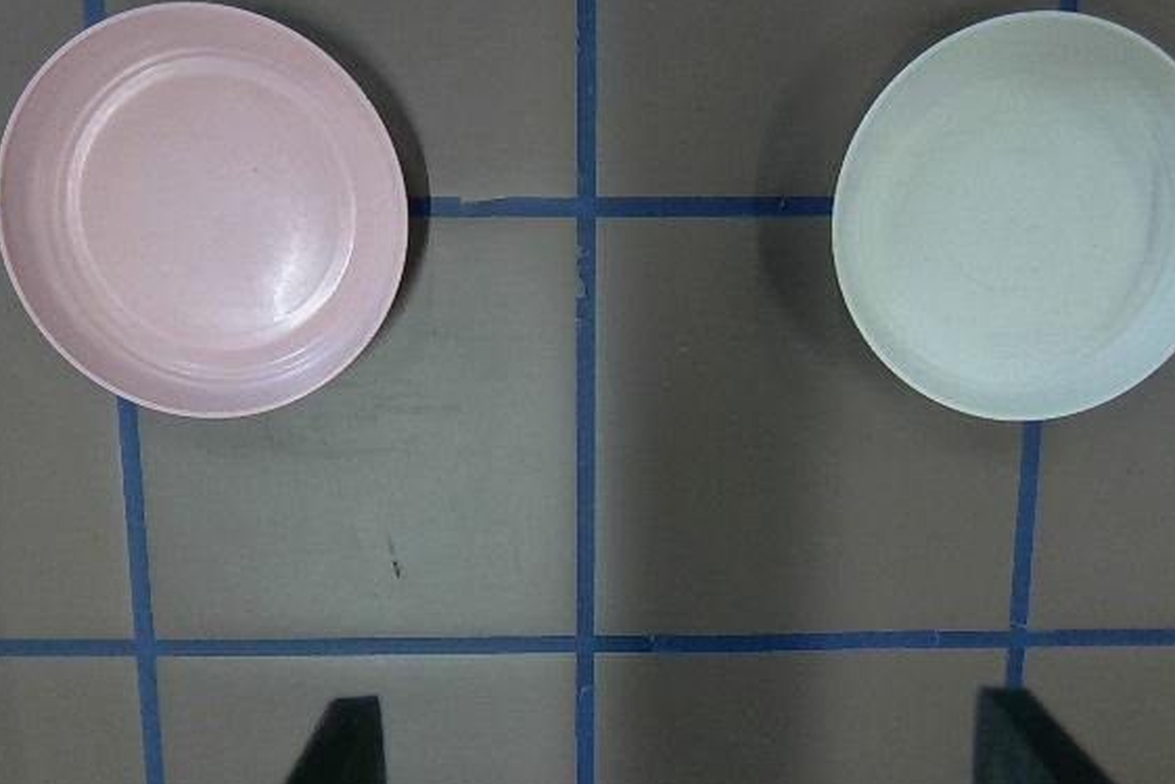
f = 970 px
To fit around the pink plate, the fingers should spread 20.1 cm.
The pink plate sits 49.2 cm from the camera.
